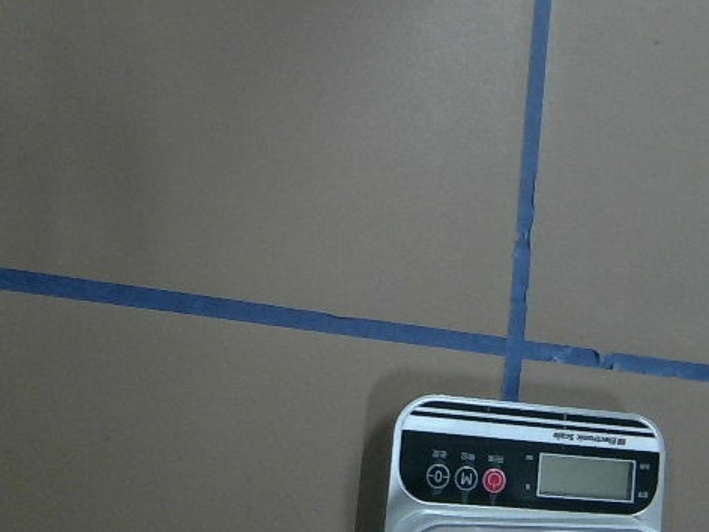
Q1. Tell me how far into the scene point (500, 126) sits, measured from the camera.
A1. 15.1 inches

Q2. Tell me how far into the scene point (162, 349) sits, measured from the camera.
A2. 13.2 inches

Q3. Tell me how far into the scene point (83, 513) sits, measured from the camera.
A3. 12.6 inches

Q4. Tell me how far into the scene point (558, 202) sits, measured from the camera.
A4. 15.2 inches

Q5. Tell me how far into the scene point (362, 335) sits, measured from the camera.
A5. 14.0 inches

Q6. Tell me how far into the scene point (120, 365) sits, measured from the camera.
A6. 13.0 inches

